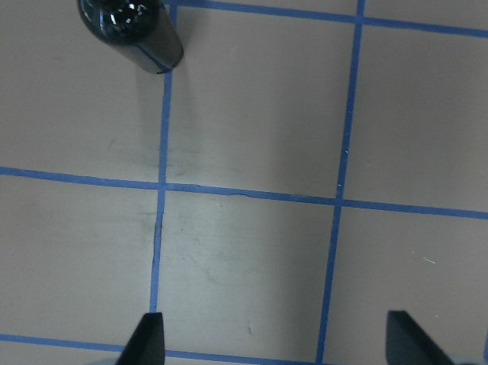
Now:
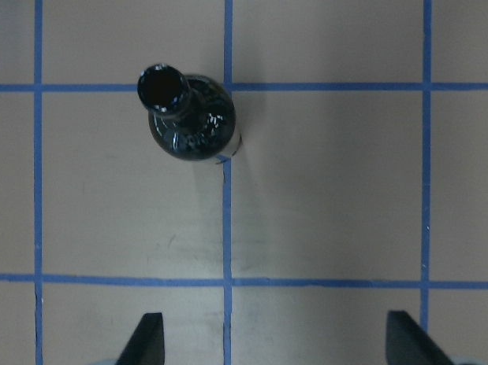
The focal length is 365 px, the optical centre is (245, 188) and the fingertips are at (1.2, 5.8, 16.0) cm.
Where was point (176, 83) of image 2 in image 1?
out of view
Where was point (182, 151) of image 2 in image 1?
[110, 35]
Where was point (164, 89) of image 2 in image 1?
out of view
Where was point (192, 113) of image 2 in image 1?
out of view
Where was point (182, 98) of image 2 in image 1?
out of view
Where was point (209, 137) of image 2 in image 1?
[132, 23]
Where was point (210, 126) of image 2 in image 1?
[132, 11]
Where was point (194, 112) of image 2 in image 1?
out of view
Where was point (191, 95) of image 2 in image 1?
out of view
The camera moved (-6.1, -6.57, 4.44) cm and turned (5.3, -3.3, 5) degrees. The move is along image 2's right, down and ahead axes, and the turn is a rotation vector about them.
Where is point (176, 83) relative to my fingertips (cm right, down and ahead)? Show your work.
Match in image 1: out of view, so can't triangulate
Depth ~ 20.1 cm
Right of the camera = (x - centre x) * depth / focal length = (176 - 245) * 20.1 / 365 = -3.8 cm
Down from the camera = (y - centre y) * depth / focal length = (83 - 188) * 20.1 / 365 = -5.8 cm
Offset = (right, down, depth) - fingertips = (-3.8, -5.8, 20.1) - (1.2, 5.8, 16.0) = (-5.0, -11.6, 4.1) cm
Between the fingers? no
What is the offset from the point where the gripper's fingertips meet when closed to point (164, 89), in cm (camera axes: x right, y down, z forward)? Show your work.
Match in image 1: out of view, so can't triangulate
Depth ~ 20.2 cm
Right of the camera = (x - centre x) * depth / focal length = (164 - 245) * 20.2 / 365 = -4.5 cm
Down from the camera = (y - centre y) * depth / focal length = (89 - 188) * 20.2 / 365 = -5.5 cm
Offset = (right, down, depth) - fingertips = (-4.5, -5.5, 20.2) - (1.2, 5.8, 16.0) = (-5.7, -11.3, 4.2) cm
Between the fingers? no
